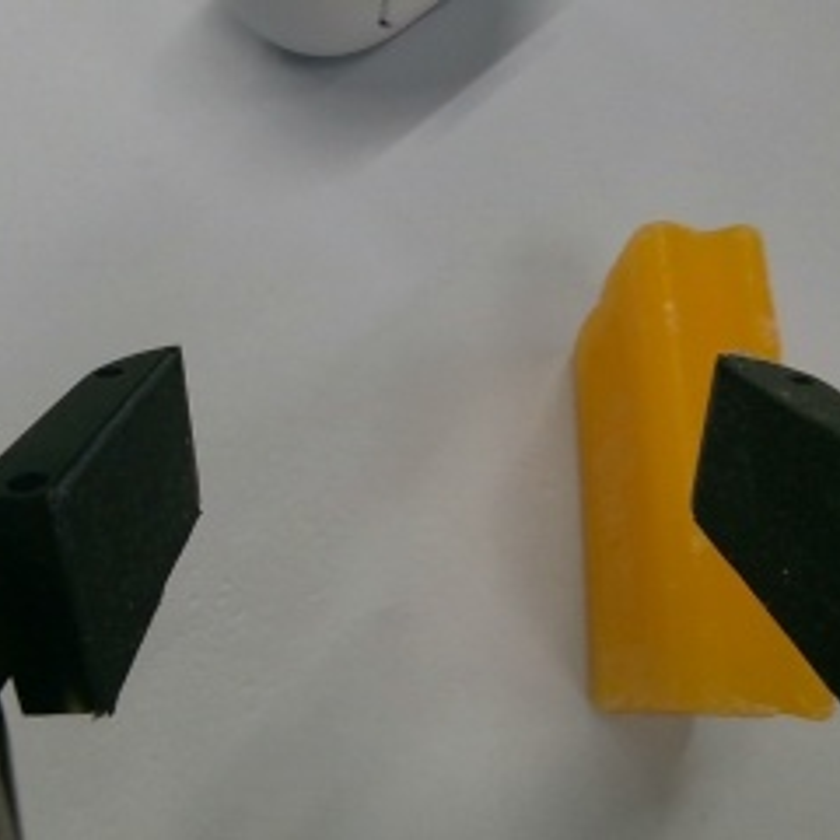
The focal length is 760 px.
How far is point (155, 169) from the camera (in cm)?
25.4
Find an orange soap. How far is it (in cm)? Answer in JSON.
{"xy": [691, 649], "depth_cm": 14.2}
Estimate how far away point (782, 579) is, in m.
0.091
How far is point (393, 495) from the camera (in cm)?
21.7
